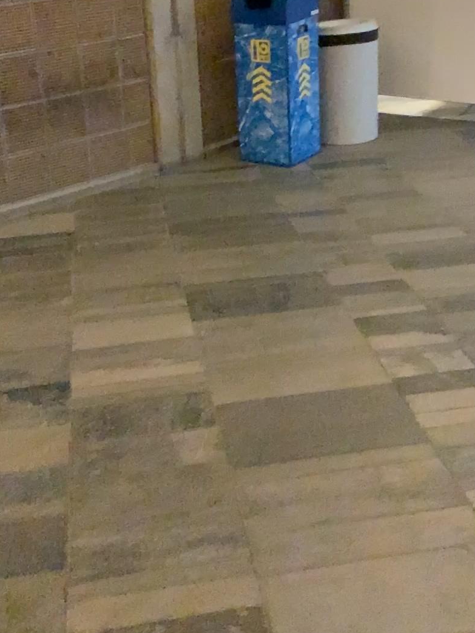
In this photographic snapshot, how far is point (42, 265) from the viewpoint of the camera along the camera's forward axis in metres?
4.30

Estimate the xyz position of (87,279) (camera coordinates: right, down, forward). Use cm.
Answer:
(-64, -16, 413)

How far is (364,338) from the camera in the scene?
3526 mm

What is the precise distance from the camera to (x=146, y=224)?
4.68m

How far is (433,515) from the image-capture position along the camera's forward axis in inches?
102

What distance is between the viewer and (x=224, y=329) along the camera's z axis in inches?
143

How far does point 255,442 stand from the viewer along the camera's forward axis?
2.94m

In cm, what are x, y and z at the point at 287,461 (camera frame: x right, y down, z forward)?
(15, 41, 285)

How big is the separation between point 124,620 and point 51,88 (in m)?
3.28

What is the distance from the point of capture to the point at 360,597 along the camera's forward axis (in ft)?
7.62

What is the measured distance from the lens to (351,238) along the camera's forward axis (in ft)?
14.5

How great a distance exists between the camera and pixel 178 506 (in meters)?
2.68

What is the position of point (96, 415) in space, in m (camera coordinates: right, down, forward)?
(-0.44, 0.31, 3.12)
